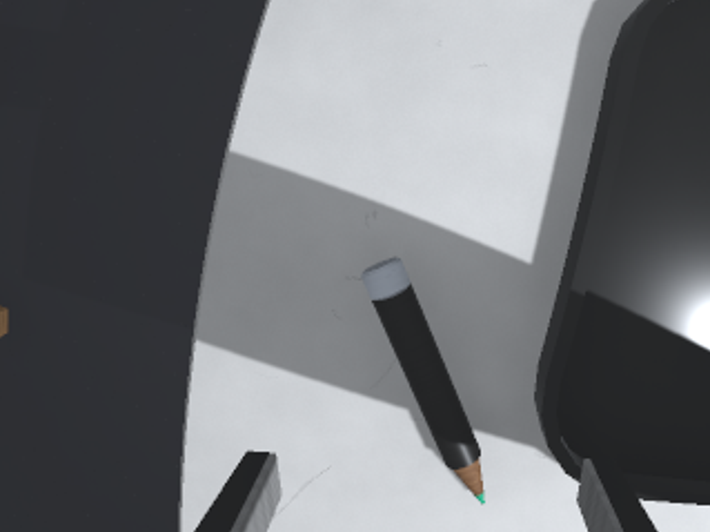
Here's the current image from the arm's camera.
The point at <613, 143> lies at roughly 0.153 meters from the camera.
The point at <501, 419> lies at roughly 0.190 meters from the camera.
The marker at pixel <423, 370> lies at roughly 0.175 meters from the camera.
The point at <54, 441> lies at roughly 1.174 meters from the camera.
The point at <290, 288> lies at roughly 0.191 meters from the camera.
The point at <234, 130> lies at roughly 0.183 meters from the camera.
